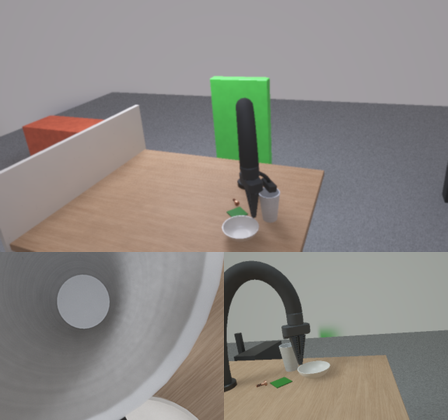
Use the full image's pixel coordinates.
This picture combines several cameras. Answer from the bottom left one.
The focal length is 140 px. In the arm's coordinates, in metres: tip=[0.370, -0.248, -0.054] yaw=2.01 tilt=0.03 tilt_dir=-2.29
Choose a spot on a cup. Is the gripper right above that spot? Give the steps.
Cup: at (50, 310)
Where the gripper would land: (100, 375)
Offset right in the picture ~ -0.040 m
Offset up in the picture ~ 0.062 m
Picture right, in the arm's axes = (cos(yaw), sin(yaw)) = (cos(2.01), sin(2.01)) = (-0.425, 0.905)
Picture up, in the arm's axes = (-sin(yaw), cos(yaw)) = (-0.905, -0.425)
Move = offset right * picture right + offset up * picture up = -0.040 * (-0.425, 0.905) + 0.062 * (-0.905, -0.425) = (-0.039, -0.063) m
Target = tip + move = (0.370, -0.248) + (-0.039, -0.063) = (0.331, -0.311) m
Length of the move = sqrt((-0.039)**2 + (-0.063)**2) = 0.074 m
Lined up (within 0.02 m)? 0.074 >= 0.02, so no
